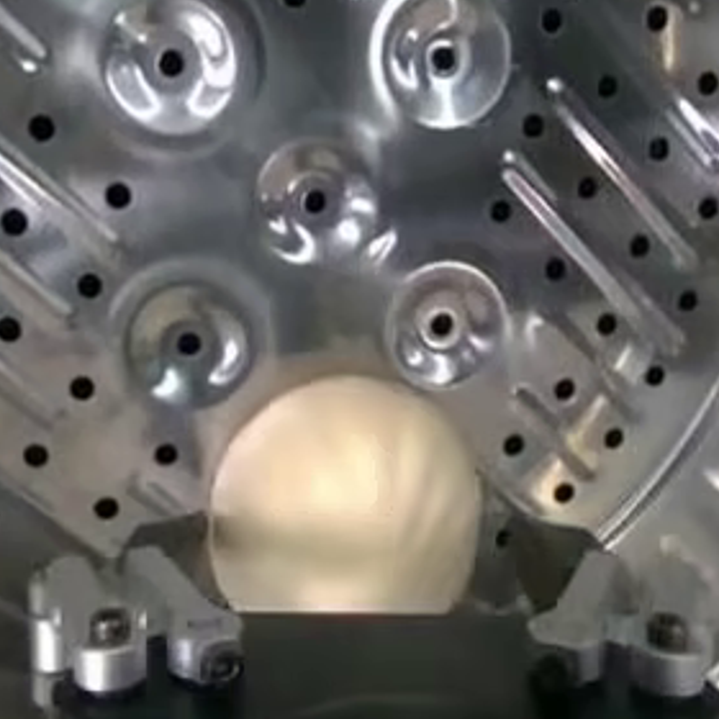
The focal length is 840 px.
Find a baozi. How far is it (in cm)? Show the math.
Location: (340, 502)
Opposite edges: (212, 492), (482, 497)
Size in pixels = sqrt((482 - 212)^2 + (497 - 492)^2) = 270 px
Actual size: about 7.7 cm
Depth = focal length * actual size / size in pixels = 840 * 7.7 / 270 = 24.0 cm
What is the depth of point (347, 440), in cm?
21.1
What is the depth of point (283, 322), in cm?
22.7
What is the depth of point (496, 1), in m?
0.220
